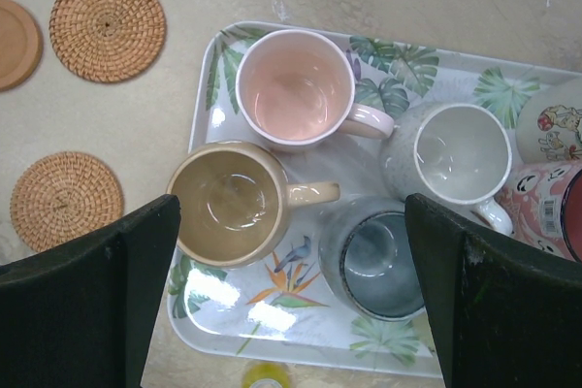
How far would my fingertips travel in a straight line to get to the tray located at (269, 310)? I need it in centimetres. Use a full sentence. The straight-line distance between the gripper tips and the tray located at (269, 310) is 24.2 cm.
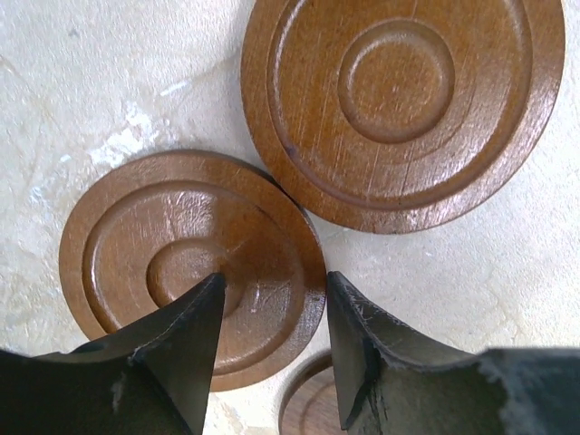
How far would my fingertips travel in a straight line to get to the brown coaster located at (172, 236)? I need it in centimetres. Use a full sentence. The straight-line distance between the gripper tips and the brown coaster located at (172, 236) is 4.5 cm.
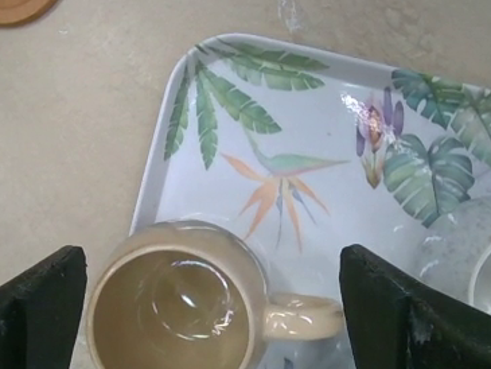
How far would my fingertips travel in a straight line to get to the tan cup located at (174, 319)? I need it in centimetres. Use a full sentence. The straight-line distance between the gripper tips and the tan cup located at (174, 319) is 20.0 cm.
